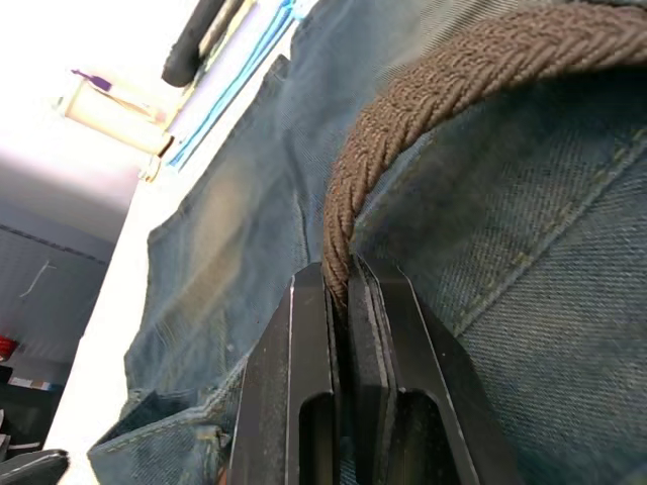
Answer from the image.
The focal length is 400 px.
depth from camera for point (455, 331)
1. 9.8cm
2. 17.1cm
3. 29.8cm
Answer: 1
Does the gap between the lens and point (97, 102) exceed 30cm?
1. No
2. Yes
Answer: 2
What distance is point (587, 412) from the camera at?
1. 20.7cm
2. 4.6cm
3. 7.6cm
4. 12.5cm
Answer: 3
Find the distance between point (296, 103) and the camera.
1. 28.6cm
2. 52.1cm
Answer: 1
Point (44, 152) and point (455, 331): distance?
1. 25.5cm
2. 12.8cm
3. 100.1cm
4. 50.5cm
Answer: 3
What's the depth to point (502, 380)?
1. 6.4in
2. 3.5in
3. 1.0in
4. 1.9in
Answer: 2
